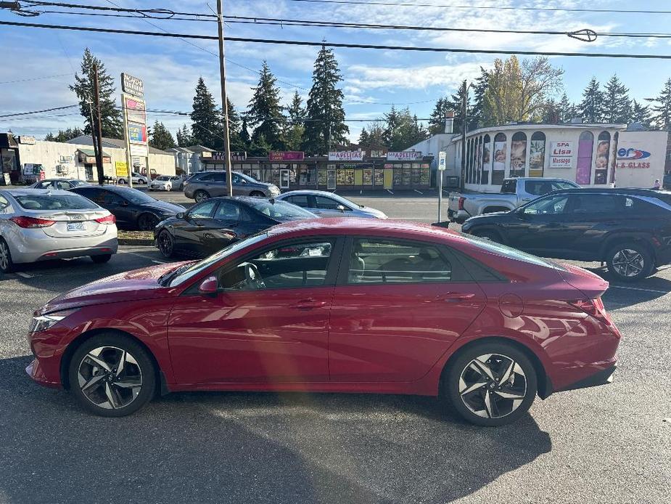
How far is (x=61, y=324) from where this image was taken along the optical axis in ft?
10.7

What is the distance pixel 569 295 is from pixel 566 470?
119 cm

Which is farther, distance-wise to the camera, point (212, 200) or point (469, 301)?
point (212, 200)

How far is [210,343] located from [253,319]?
1.23 feet

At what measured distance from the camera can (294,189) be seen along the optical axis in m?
43.3

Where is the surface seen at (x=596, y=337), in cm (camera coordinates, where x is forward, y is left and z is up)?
(321, -192, -63)

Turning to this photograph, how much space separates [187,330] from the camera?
3217mm

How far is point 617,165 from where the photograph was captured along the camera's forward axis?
142 ft

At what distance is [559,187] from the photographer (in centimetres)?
1383

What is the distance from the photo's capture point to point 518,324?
3.13m

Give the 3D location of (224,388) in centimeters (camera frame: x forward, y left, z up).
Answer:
(336, 86, -105)

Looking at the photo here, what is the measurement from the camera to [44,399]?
11.8 feet

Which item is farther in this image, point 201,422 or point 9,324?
point 9,324

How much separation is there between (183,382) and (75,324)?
2.96 ft

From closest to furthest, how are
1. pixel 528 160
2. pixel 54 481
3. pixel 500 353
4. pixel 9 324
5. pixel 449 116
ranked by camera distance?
pixel 54 481 < pixel 500 353 < pixel 9 324 < pixel 528 160 < pixel 449 116

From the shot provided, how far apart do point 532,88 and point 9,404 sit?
63997 millimetres

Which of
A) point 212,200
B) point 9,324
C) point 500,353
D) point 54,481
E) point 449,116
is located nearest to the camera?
point 54,481

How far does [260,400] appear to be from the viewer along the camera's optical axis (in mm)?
3631

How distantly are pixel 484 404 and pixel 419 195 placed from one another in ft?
113

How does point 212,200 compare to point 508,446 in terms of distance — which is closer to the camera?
point 508,446

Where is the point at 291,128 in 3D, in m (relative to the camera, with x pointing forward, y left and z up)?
(76.31, 7.75, 21.55)

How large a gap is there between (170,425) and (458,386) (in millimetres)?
2156

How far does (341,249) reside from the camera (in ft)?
10.9
